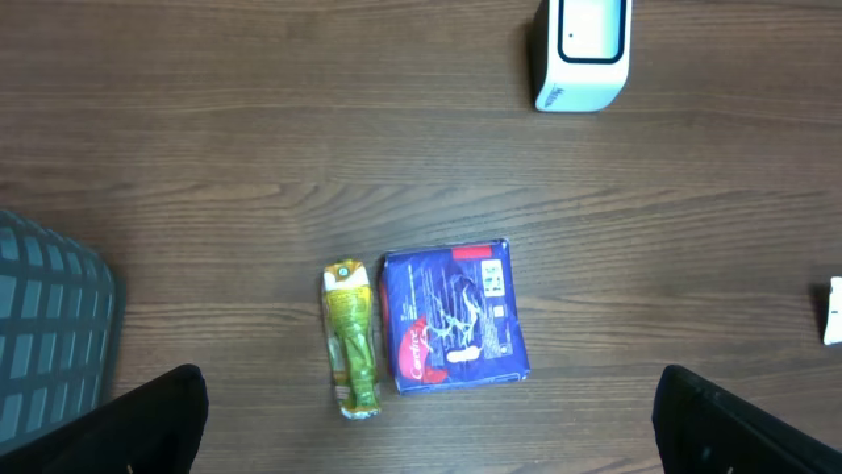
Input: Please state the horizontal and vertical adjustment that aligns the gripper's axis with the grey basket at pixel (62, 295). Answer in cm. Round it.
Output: The sideways and vertical offset from the gripper's axis to the grey basket at pixel (62, 295) is 27 cm left and 10 cm down.
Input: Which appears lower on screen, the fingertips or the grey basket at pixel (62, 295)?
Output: The fingertips are lower in the picture.
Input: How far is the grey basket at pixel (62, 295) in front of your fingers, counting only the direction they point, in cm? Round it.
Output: The gripper's remaining advance to be level with the grey basket is 19 cm.
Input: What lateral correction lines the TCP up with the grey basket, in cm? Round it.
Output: The sideways correction needed to align the end effector with the grey basket is 27 cm left.
